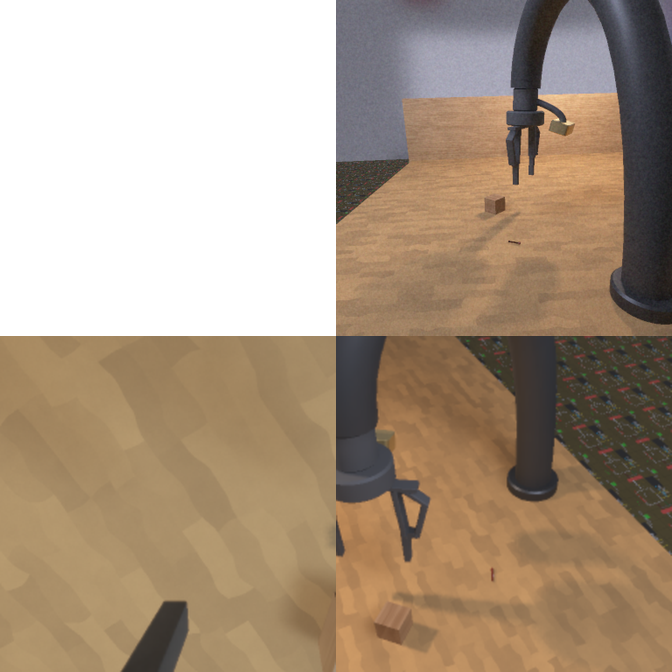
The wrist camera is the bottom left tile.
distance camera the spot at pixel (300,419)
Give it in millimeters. Around 167 mm.
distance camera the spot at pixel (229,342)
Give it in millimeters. Around 164 mm.
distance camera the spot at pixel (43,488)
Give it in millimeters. Around 214 mm.
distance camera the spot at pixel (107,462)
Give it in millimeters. Around 200 mm.
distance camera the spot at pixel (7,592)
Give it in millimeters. Around 242 mm.
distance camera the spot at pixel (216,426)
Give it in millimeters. Around 179 mm.
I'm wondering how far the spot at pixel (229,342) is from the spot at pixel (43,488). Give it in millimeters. I get 120 mm.
